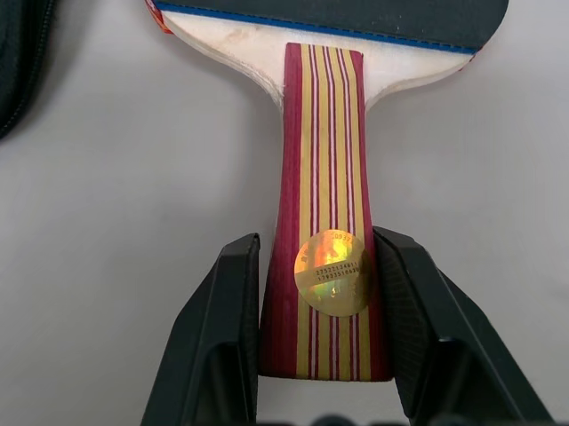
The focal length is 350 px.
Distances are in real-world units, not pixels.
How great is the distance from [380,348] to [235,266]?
37 mm

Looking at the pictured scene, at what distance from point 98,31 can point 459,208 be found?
14.7 cm

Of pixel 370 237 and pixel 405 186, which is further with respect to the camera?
pixel 405 186

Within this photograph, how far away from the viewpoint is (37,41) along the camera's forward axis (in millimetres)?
122

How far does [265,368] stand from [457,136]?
10.9 centimetres

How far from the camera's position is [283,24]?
0.115 m

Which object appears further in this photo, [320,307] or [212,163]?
[212,163]

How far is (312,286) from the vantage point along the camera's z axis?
0.262 ft

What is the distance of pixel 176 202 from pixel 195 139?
0.024 metres

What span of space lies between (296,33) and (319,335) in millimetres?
94

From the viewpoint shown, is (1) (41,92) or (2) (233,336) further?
(1) (41,92)

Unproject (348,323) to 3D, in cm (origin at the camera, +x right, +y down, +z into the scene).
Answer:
(1.5, 2.5, 7.8)

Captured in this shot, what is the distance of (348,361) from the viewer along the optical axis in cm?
7.6

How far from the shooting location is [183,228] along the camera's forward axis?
114mm

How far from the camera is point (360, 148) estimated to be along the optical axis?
9.6 cm

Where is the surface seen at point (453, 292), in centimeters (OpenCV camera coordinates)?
(3.3, 1.5, 6.7)

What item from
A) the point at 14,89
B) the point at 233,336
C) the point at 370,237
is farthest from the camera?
the point at 14,89

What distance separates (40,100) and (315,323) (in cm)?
12.1

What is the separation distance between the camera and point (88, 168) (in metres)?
0.117

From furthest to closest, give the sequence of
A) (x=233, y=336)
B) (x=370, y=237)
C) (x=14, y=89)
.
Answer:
1. (x=14, y=89)
2. (x=370, y=237)
3. (x=233, y=336)

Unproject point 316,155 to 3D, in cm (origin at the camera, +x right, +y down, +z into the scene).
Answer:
(0.9, -1.5, 9.3)

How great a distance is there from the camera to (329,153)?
0.094 meters

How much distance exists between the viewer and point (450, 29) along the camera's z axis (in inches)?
4.83
